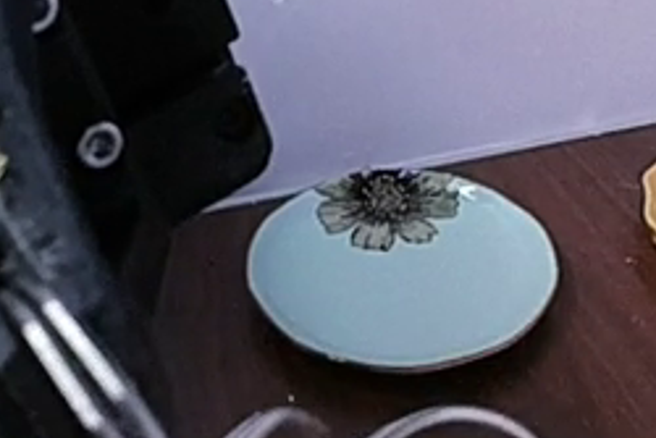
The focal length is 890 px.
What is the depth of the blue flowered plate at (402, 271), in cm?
56.8
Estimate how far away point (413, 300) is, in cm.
54.1
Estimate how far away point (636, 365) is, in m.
0.479
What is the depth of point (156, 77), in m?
0.143
